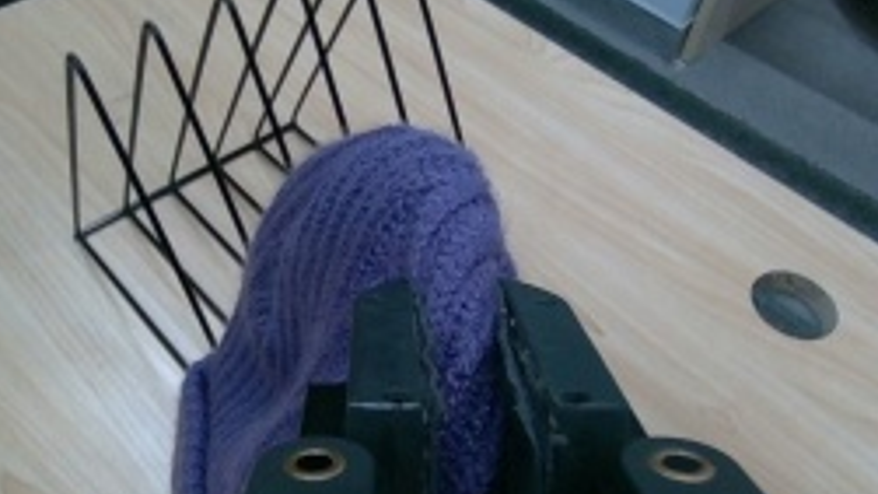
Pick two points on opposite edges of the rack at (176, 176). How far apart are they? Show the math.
True span ≈ 26.9 cm
Opposite edges: (76, 229), (446, 81)
Span in the image = √((446 - 76)² + (229 - 81)²) = 399 px
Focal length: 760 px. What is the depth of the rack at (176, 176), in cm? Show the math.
Distance = focal length · true span / span in the image = 760 · 26.9 / 399 = 51.2 cm
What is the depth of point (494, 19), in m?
0.595
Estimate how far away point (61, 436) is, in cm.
36.7
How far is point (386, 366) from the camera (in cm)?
8.3
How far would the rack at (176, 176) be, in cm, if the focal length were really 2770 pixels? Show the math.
Distance = focal length · true span / span in the image = 2770 · 26.9 / 399 = 186.7 cm
